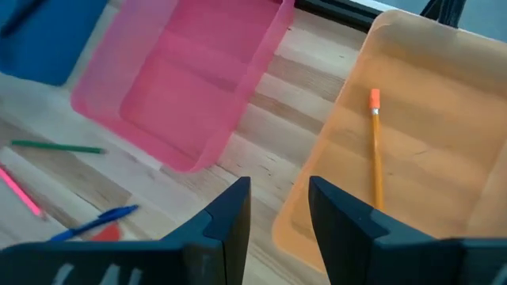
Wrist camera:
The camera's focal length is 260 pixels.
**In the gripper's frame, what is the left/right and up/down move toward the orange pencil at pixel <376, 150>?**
right 12 cm, down 5 cm

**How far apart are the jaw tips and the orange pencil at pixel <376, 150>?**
approximately 22 cm

